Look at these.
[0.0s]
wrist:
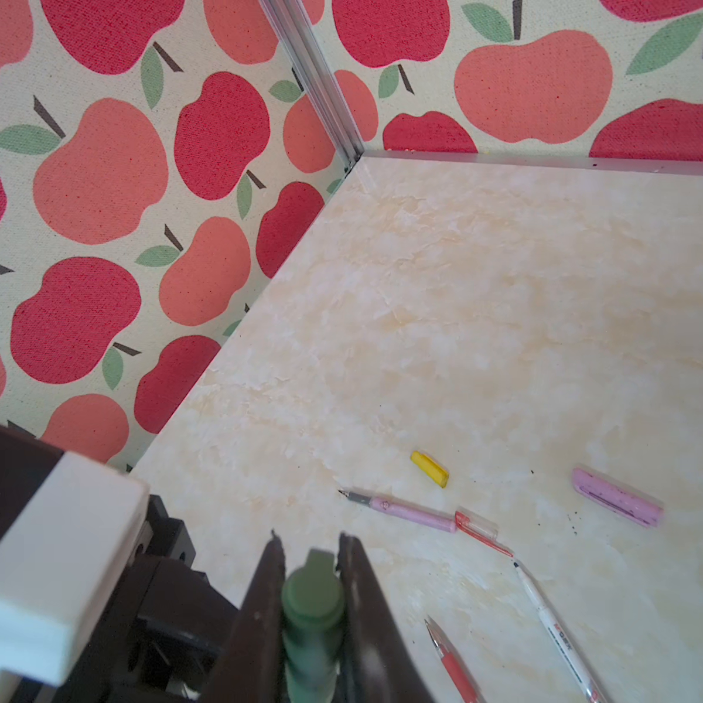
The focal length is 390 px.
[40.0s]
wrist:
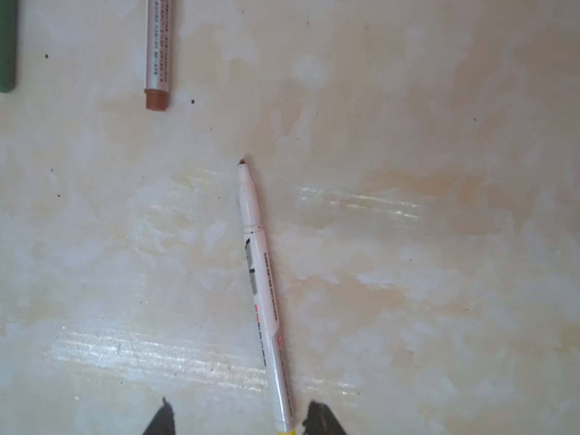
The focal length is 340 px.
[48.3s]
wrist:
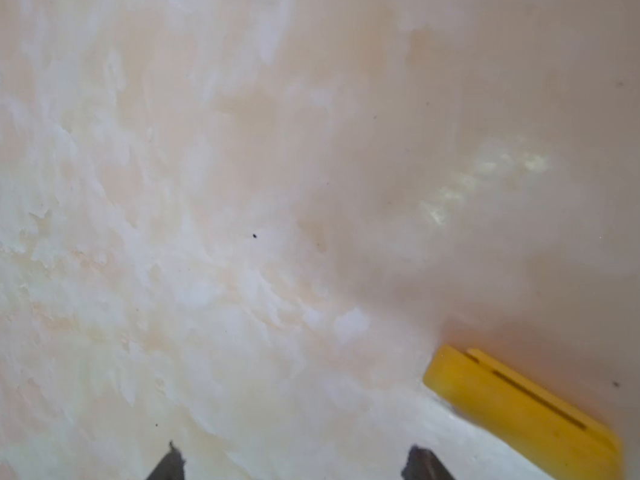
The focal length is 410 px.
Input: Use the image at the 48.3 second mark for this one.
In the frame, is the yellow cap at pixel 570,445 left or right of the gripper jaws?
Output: right
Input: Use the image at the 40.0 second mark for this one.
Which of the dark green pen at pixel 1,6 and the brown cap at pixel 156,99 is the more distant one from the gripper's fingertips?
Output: dark green pen
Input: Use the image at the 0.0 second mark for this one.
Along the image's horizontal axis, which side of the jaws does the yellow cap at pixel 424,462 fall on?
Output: right
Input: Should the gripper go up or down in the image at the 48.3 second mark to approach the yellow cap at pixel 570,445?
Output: up
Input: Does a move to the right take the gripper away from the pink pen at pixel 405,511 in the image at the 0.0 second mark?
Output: no
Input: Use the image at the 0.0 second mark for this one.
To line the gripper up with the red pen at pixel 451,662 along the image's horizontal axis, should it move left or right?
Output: right
